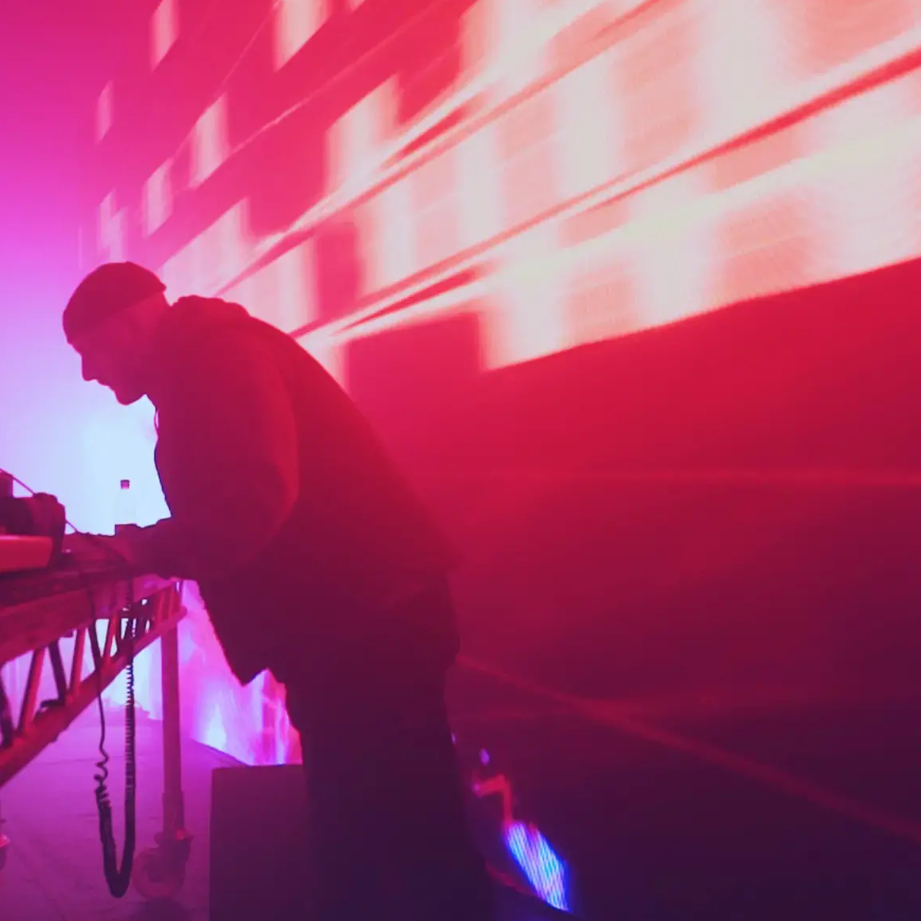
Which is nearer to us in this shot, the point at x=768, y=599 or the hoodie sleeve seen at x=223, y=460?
hoodie sleeve seen at x=223, y=460
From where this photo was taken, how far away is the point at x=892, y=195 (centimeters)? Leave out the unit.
202.8
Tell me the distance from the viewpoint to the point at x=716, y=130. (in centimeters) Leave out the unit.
243.4
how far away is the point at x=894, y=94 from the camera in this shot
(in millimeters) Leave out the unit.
2020
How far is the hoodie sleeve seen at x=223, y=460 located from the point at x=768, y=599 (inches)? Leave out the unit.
42.1
